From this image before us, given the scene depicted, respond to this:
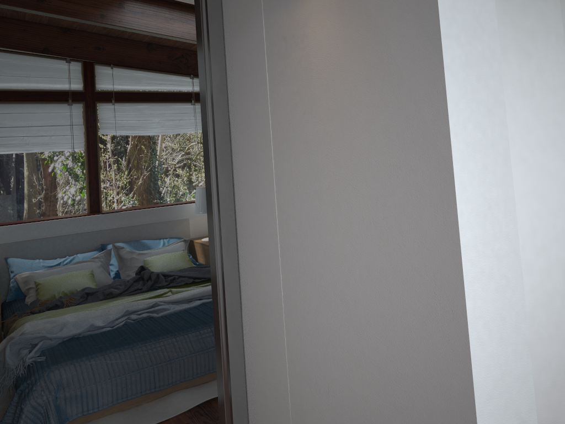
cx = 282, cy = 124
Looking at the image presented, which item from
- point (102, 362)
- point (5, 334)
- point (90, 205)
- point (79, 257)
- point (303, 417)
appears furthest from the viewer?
point (90, 205)

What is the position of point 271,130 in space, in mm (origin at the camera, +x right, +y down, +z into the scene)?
(-27, 15, 1227)

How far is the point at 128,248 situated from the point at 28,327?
1786 mm

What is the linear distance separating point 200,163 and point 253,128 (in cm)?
460

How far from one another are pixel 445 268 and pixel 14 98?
5003mm

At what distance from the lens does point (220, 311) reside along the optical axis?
1387 millimetres

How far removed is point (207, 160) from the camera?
4.67ft

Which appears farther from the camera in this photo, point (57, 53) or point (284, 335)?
point (57, 53)

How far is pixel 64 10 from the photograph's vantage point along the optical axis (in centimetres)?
384

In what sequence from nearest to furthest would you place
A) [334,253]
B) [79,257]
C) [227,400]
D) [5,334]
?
[334,253] < [227,400] < [5,334] < [79,257]

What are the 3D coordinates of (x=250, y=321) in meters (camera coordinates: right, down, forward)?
(-0.09, 0.55, 1.35)

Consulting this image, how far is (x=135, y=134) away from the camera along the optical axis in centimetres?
537

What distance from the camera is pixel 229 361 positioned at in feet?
4.44

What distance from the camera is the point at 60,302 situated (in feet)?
12.0

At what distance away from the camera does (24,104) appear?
4827 mm

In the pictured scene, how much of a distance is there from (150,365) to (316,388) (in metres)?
2.08

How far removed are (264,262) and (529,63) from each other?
134 centimetres

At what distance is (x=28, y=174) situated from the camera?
4.81 m

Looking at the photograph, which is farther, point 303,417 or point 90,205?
point 90,205

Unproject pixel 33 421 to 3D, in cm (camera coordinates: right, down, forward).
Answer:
(-127, 152, 246)

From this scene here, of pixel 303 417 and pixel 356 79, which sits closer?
pixel 356 79

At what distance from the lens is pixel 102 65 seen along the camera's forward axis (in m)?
5.26

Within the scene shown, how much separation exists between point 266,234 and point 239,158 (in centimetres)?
24
